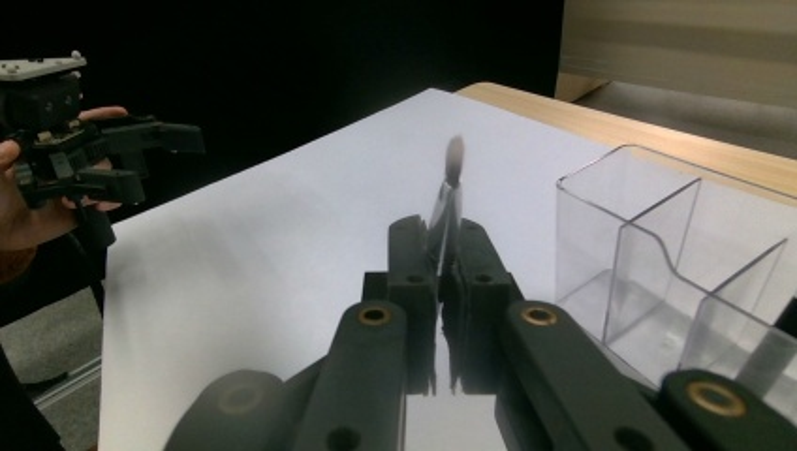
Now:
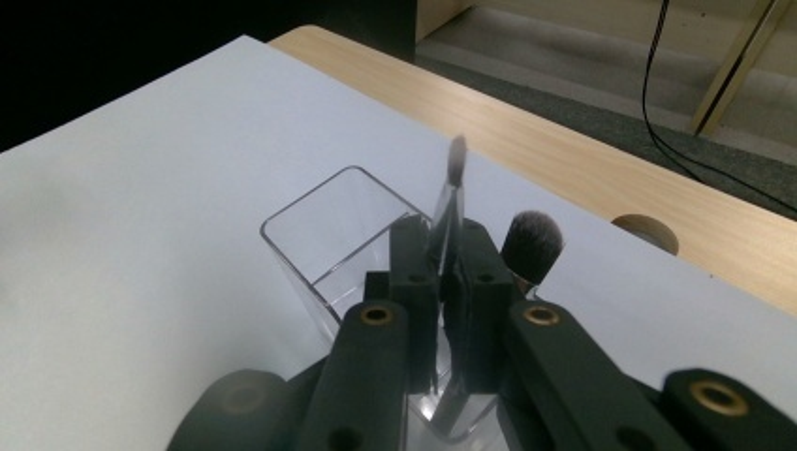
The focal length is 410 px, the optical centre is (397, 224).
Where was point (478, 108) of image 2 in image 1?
[675, 142]
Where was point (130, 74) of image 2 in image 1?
[316, 127]
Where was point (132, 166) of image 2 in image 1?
[353, 179]
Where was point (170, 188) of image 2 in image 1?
[389, 195]
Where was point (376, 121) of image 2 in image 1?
[575, 148]
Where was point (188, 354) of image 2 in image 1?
hidden
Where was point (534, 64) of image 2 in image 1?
hidden
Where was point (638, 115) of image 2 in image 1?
out of view
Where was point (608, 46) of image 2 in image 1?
[766, 119]
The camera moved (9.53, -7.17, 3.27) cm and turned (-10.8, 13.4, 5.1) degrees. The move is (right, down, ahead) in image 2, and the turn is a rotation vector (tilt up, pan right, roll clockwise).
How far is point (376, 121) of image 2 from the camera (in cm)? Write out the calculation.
Same point in image 1: (575, 148)
Lens distortion: small
Corrected for the turn = (575, 148) rotated by (10.8, -13.4, -5.1) degrees = (466, 61)
Shift in x = 466 - 376 = 90 px
Pixels from centre = 466 - 397 = 69 px
Depth = (focal length * move right - pixels from centre * move ahead) / shift = (410 * 9.53 - 69 * 3.27) / 90 = (3907.3 - 225.63) / 90 = 3681.67 / 90 = 40.9 cm
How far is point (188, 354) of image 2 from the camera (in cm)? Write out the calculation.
Same point in image 1: hidden, so can't triangulate
Estimated depth ≈ 26.7 cm
